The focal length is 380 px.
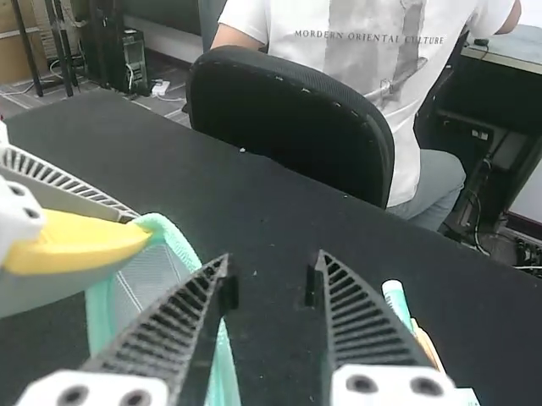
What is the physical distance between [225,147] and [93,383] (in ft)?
1.647

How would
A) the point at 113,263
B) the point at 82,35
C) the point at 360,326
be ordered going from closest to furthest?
the point at 360,326 < the point at 113,263 < the point at 82,35

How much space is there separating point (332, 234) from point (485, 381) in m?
0.198

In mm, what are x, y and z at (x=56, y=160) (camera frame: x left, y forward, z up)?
(276, 508, 49)

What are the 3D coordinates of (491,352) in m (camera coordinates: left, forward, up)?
(-0.205, 0.351, -0.141)

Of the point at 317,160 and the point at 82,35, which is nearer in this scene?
the point at 317,160

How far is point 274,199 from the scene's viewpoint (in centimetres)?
48.7

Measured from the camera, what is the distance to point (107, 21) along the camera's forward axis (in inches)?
83.34

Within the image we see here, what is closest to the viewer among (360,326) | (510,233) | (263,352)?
(360,326)

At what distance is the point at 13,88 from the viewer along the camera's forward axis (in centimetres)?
209.9

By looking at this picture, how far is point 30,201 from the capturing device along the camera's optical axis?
0.119m

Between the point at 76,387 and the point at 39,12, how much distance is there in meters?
2.545

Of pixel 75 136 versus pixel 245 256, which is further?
pixel 75 136

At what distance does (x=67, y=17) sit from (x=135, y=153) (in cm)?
200.2

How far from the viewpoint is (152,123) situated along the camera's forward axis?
1.956 feet

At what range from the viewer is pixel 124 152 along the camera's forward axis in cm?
53.4

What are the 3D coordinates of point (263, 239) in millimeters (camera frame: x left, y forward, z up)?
(3, 432, -48)

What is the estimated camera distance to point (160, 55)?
2.599 metres

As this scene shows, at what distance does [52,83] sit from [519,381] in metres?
2.432

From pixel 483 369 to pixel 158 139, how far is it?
47.7 centimetres

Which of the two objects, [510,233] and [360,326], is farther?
[510,233]

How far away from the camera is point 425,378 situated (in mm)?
70

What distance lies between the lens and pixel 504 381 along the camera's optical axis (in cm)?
33.1
